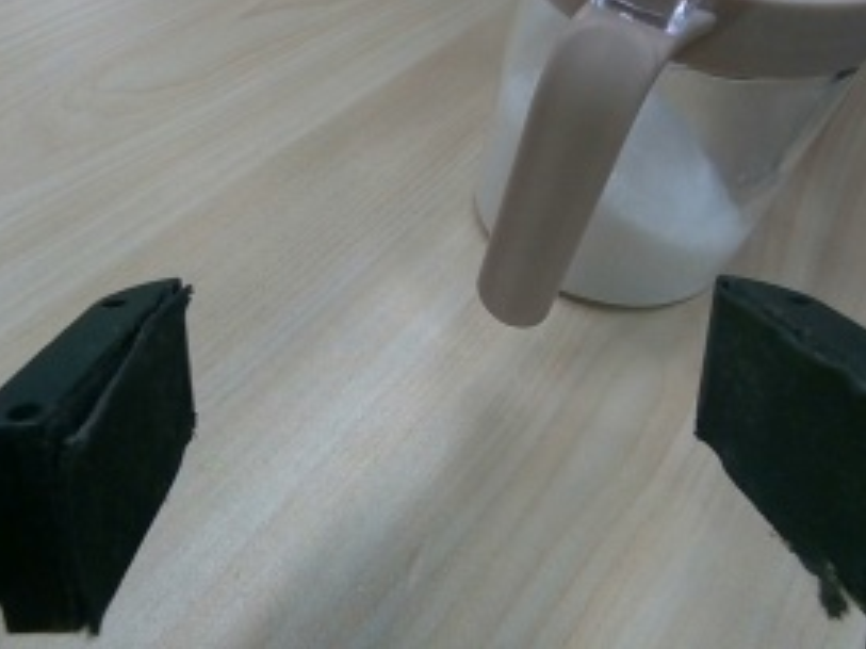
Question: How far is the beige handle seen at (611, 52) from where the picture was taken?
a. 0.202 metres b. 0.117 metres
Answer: b

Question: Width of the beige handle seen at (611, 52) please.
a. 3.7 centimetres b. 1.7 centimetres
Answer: b

